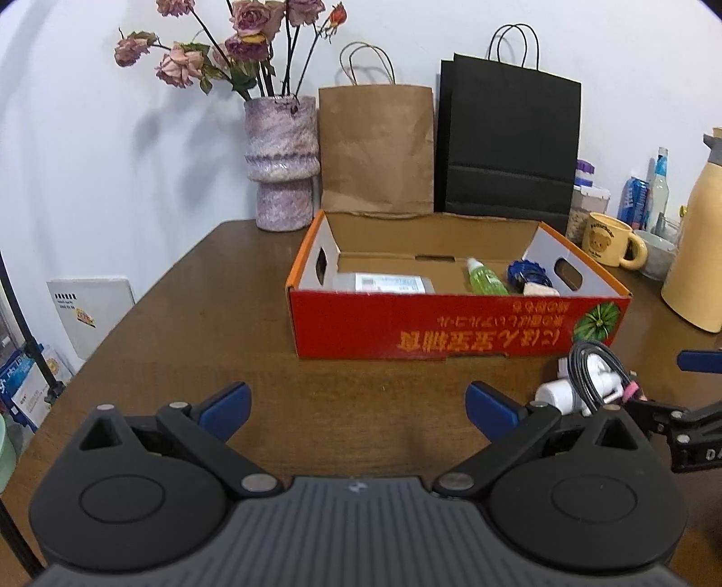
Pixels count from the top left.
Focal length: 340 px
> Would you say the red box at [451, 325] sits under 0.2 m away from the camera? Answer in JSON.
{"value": false}
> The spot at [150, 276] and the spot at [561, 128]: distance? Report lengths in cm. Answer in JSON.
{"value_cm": 97.7}
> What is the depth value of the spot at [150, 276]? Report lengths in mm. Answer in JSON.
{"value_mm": 758}
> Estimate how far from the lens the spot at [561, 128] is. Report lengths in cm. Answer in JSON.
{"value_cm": 45.7}
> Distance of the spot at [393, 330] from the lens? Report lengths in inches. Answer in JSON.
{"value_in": 10.6}
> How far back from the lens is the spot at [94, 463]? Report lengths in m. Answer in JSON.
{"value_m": 0.051}
